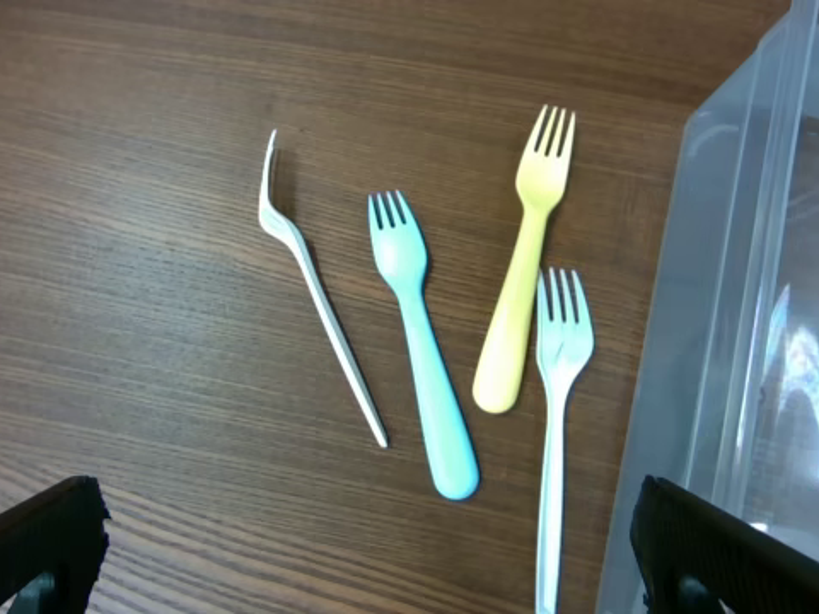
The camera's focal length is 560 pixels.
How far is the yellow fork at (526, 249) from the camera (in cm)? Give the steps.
Physical span ≈ 16.4 cm
Edges: (493, 411), (556, 108)
Span in pixels = √((556 - 493)² + (411 - 108)²) = 309 px
Distance = focal length × physical span / span in pixels = 560 × 16.4 / 309 = 29.7 cm
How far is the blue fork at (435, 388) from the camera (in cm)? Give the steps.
Physical span ≈ 15.5 cm
Edges: (385, 195), (464, 497)
Span in pixels = √((464 - 385)² + (497 - 195)²) = 312 px
Distance = focal length × physical span / span in pixels = 560 × 15.5 / 312 = 27.8 cm
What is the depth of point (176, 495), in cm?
26.8
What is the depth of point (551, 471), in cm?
26.2
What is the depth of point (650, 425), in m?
0.269
